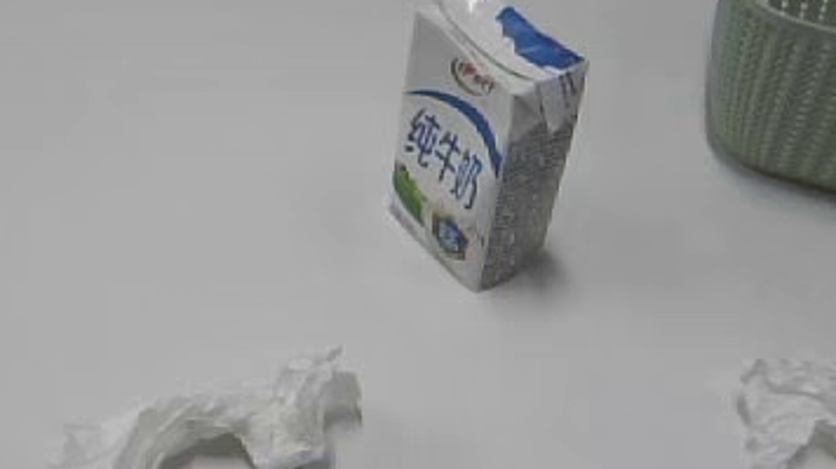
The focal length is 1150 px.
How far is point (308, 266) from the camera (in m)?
0.475
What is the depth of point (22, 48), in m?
0.560
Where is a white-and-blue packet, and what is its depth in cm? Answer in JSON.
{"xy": [487, 141], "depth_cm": 42.7}
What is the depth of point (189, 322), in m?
0.447
